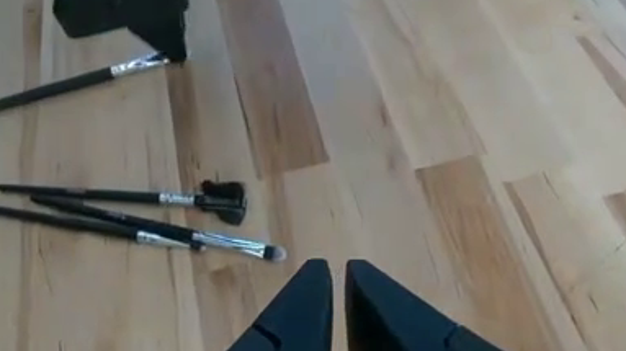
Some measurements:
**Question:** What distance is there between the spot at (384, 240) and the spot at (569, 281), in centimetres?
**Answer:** Approximately 9 cm

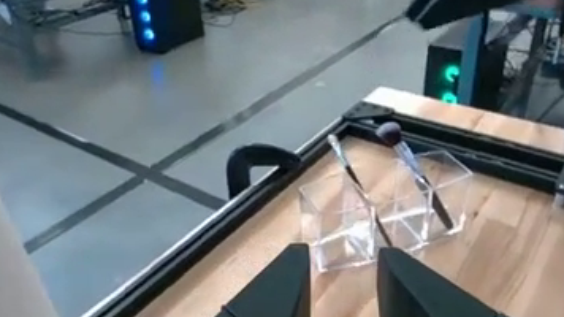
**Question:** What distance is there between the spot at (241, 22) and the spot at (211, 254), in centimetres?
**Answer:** Approximately 386 cm

